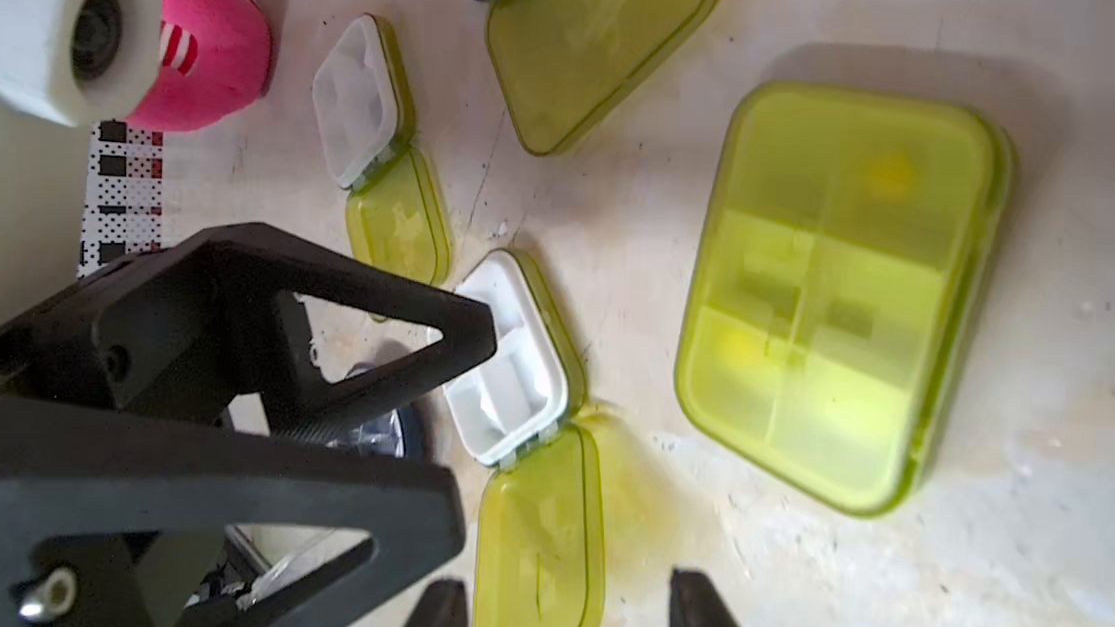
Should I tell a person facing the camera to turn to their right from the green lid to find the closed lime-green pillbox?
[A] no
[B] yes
[A]
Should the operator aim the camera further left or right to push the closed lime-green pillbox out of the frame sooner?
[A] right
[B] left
[B]
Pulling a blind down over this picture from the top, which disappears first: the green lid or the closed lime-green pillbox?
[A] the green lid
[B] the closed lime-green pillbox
[B]
